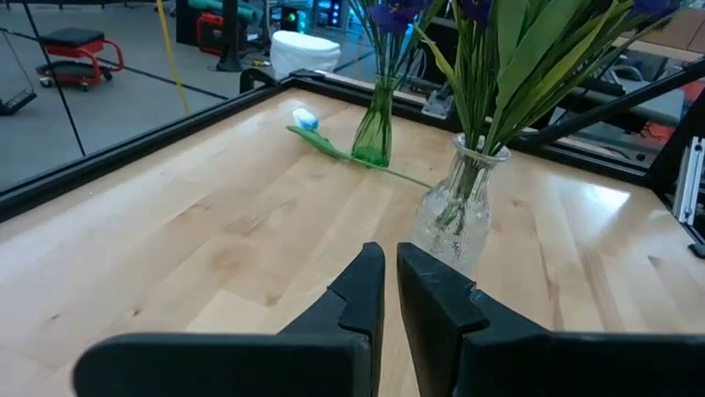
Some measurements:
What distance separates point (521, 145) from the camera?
69.4cm

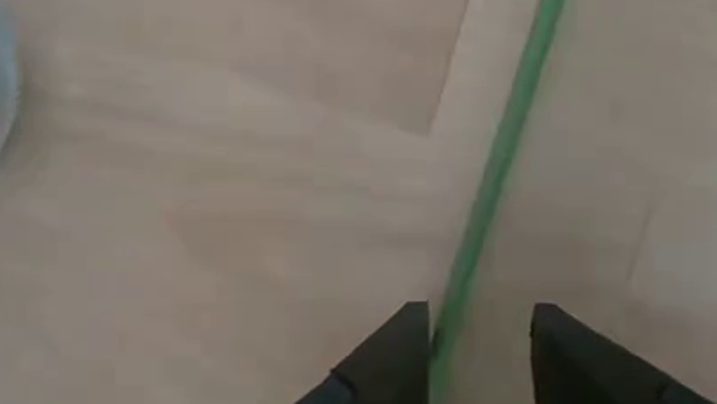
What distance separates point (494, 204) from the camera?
11.3cm

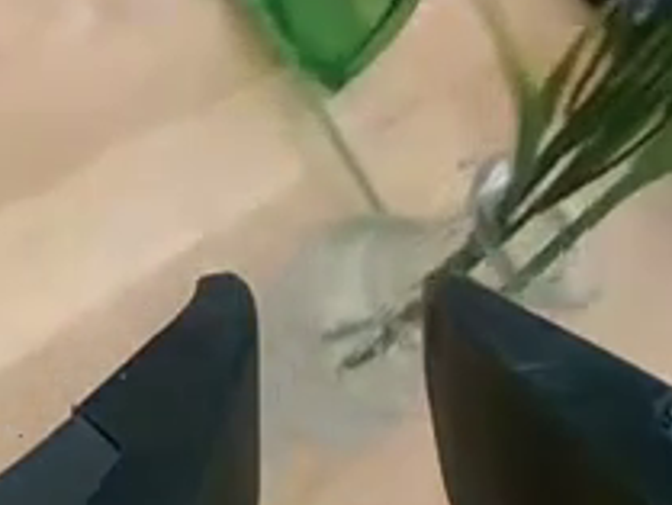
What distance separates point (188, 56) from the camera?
44.1cm

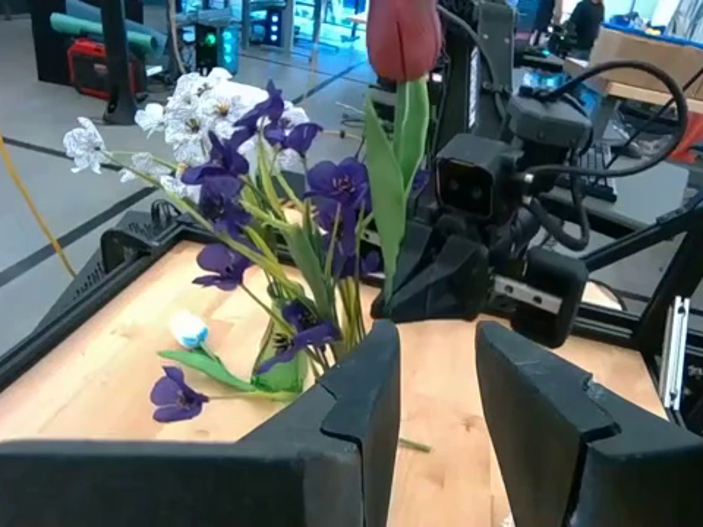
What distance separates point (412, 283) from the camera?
29.8cm

